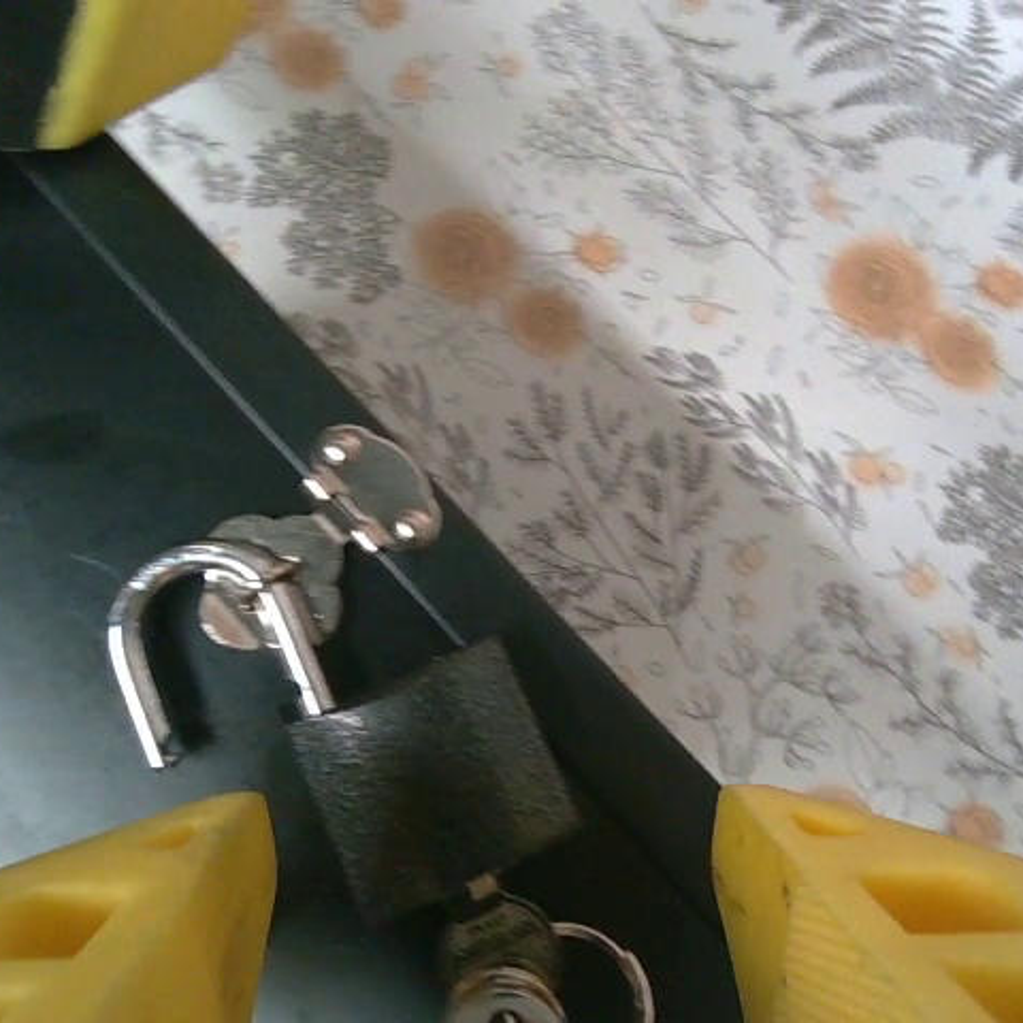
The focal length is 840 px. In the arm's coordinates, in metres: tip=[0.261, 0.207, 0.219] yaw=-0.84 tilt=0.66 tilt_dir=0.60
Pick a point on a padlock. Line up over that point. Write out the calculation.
Padlock: at (420, 772)
Going straight down, the gripper lands at: (486, 814)
Error right in the picture ≈ -0.008 m
Error up in the picture ≈ 0.005 m
Picture right, in the arm's axes = (cos(yaw), sin(yaw)) = (cos(-0.84), sin(-0.84)) = (0.667, -0.745)
Picture up, in the arm's axes = (-sin(yaw), cos(yaw)) = (0.745, 0.667)
Move = error right · picture right + error up · picture up = -0.008 · (0.667, -0.745) + 0.005 · (0.745, 0.667) = (-0.002, 0.009) m
Target = tip + move = (0.261, 0.207) + (-0.002, 0.009) = (0.259, 0.216) m
Length of the move = √((-0.002)² + 0.009²) = 0.009 m
Already lined up (within 0.02 m)? 0.009 < 0.02, so yes
